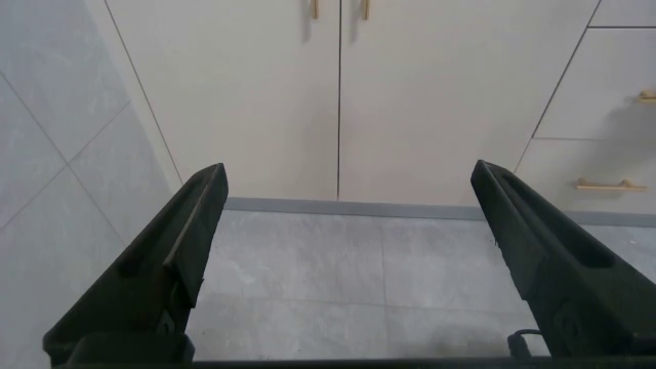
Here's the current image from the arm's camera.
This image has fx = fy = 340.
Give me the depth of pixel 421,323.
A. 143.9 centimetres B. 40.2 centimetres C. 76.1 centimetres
C
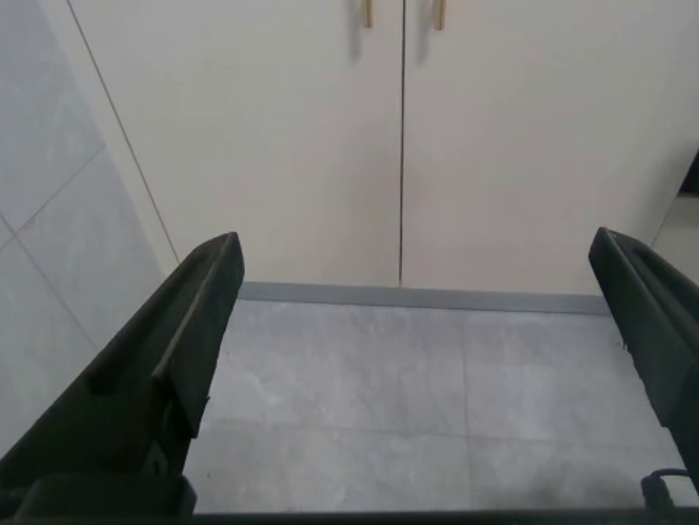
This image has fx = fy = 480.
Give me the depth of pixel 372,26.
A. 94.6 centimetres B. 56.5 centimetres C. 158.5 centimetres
B
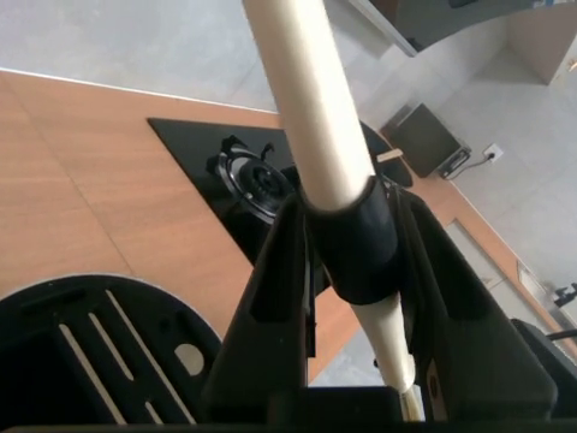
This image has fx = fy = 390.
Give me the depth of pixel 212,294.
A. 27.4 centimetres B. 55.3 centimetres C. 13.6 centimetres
B
